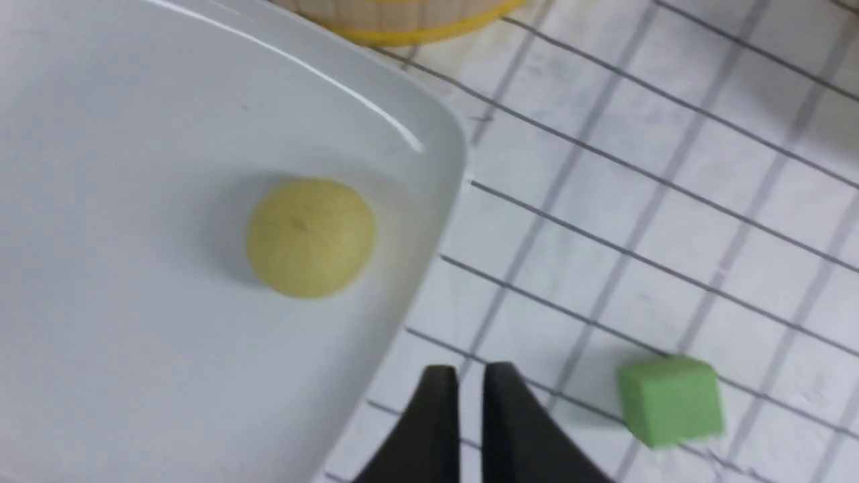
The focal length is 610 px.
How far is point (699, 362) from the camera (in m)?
0.277
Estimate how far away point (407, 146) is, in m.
0.290
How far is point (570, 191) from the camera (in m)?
0.306
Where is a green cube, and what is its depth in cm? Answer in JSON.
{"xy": [669, 386], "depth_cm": 27.0}
